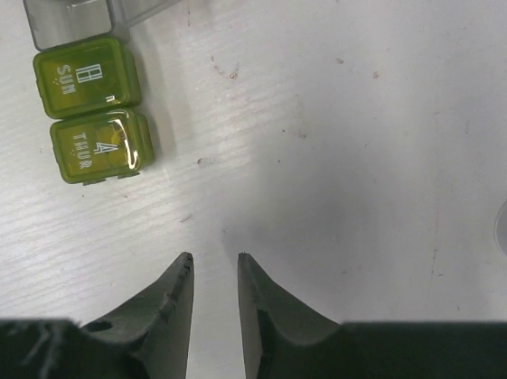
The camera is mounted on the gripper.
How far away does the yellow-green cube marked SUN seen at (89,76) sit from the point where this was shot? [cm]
~14.9 cm.
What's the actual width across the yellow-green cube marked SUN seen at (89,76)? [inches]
~1.1 in.
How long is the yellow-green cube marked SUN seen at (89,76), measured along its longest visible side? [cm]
~4.3 cm.
